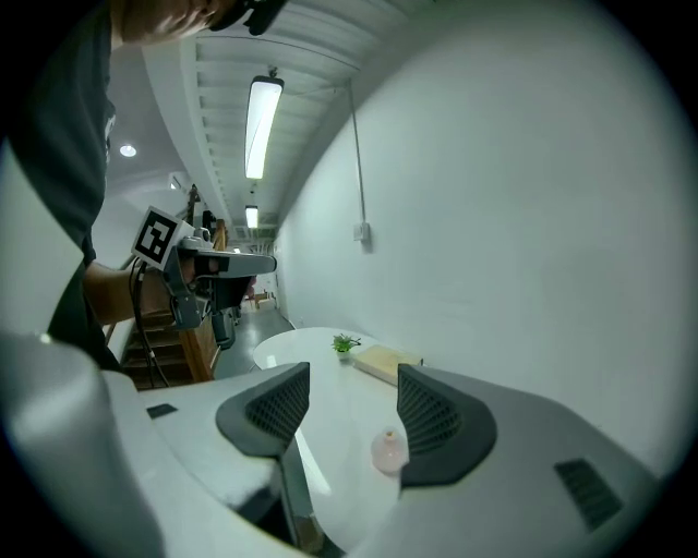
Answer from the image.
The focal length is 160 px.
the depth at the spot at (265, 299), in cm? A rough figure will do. 437 centimeters
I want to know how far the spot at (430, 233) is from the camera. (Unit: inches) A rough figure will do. 21 inches
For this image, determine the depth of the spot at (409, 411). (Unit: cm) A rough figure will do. 9 centimeters
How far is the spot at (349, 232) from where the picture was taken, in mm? 987 millimeters
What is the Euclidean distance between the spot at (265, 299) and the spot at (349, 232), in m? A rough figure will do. 4.23 meters
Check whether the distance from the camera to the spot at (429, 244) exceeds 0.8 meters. no
